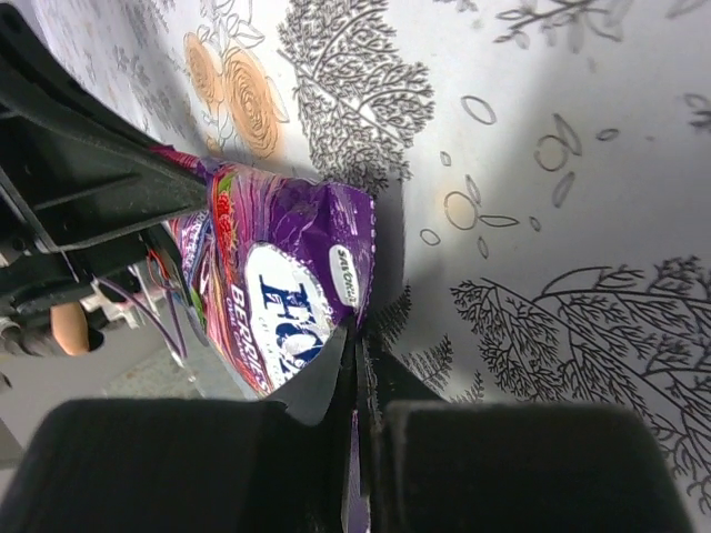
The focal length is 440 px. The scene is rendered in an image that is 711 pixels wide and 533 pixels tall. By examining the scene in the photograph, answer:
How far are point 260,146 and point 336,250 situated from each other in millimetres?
63

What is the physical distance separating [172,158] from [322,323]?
0.401 feet

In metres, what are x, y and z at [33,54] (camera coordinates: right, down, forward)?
(-0.144, -0.096, 0.190)

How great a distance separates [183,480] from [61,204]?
0.728ft

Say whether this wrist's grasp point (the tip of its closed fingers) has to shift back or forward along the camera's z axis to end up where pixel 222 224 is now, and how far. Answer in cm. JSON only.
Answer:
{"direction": "forward", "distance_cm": 2.3}

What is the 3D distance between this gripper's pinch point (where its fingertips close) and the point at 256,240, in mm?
47

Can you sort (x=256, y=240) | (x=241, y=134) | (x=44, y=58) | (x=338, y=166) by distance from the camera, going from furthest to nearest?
(x=44, y=58) > (x=241, y=134) > (x=256, y=240) > (x=338, y=166)

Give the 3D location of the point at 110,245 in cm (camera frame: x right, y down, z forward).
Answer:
(-23.7, -2.4, 41.1)

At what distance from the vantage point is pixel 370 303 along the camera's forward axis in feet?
0.483

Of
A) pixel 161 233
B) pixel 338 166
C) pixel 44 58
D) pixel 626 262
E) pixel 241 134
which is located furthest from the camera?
pixel 161 233

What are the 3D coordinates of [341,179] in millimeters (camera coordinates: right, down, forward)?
(-5, -27, 129)

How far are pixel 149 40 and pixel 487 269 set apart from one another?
211 millimetres

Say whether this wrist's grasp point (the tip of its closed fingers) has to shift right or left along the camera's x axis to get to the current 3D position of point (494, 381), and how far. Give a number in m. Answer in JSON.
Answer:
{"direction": "right", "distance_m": 0.036}

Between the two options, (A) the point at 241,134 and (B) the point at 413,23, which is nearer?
(B) the point at 413,23

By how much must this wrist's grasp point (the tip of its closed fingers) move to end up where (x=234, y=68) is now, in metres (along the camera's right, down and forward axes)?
(-0.044, -0.091, 0.005)

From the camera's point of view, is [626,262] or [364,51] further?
[364,51]

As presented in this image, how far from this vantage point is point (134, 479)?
3.0cm

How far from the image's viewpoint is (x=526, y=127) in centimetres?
7.6

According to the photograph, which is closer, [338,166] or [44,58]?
[338,166]

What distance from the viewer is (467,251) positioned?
10.1cm

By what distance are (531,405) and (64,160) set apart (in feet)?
0.738

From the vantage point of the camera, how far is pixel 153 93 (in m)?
0.246

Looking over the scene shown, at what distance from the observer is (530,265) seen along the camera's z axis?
8.8cm

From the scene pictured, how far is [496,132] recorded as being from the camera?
81mm

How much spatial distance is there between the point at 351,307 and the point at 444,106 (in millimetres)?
67

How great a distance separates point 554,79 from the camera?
68mm

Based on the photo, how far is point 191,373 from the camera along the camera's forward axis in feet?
2.733
